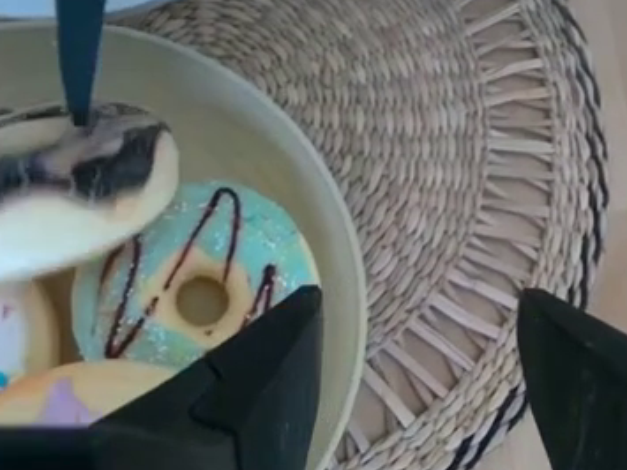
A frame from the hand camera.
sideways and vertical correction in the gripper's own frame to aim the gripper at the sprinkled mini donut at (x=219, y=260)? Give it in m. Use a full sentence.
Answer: In the gripper's own frame, pointing the fingers straight at the sprinkled mini donut at (x=219, y=260) calls for a shift of 0.062 meters to the left and 0.022 meters down.
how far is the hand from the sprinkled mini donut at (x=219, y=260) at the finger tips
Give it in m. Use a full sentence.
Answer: Distance from the claw tips to the sprinkled mini donut at (x=219, y=260) is estimated at 0.106 meters.
